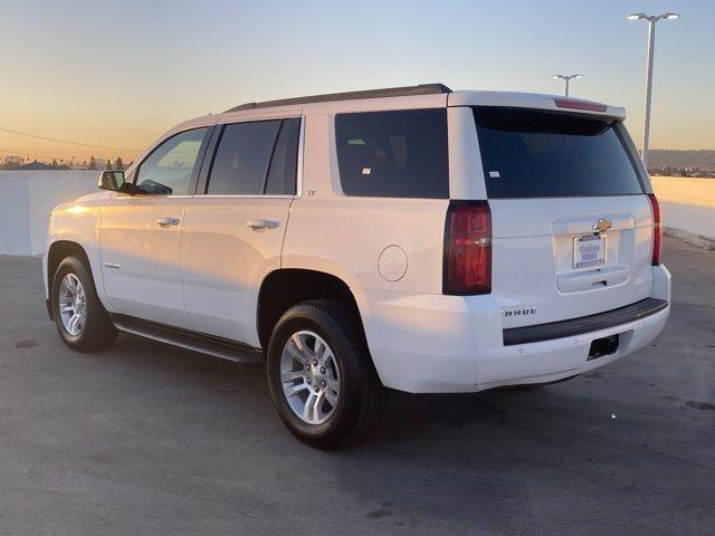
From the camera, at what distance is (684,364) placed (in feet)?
20.3

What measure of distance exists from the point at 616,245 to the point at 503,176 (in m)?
0.95

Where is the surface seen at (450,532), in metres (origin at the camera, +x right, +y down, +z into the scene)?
(0.42, 1.19, 3.35)

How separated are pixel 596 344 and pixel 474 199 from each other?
115 cm

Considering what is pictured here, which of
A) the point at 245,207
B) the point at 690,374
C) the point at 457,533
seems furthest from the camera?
the point at 690,374

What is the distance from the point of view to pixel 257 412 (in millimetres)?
5016

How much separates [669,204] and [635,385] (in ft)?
65.6

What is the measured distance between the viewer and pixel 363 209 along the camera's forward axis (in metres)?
3.98

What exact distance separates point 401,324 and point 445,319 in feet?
0.89

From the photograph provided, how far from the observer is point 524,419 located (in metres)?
4.88

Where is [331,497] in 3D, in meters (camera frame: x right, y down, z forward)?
(-0.13, 1.15, 3.71)

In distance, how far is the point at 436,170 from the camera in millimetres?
3775

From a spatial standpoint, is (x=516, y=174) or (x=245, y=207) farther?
(x=245, y=207)

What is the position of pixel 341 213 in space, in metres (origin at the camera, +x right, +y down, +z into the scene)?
(-0.09, -0.30, 4.09)

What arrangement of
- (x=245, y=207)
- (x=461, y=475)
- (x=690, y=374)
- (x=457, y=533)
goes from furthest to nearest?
1. (x=690, y=374)
2. (x=245, y=207)
3. (x=461, y=475)
4. (x=457, y=533)

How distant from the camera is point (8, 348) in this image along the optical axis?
22.3ft

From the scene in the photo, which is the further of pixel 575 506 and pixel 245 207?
pixel 245 207

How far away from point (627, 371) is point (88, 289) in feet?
14.9

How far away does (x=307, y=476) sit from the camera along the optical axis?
3.97 meters

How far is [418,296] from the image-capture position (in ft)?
12.1

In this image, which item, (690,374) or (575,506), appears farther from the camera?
(690,374)

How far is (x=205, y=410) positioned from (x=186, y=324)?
25.4 inches

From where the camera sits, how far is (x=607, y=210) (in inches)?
164
